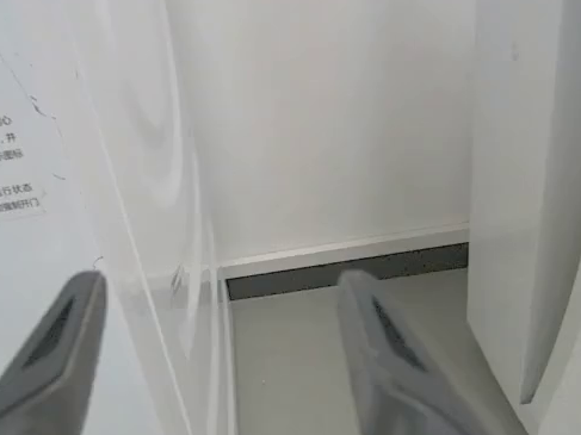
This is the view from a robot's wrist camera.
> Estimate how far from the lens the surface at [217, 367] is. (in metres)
0.574
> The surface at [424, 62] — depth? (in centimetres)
75.2
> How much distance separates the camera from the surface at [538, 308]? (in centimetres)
55.0
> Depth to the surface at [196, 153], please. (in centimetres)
71.8
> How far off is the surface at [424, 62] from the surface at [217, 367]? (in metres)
0.447
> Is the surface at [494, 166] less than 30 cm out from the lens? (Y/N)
N
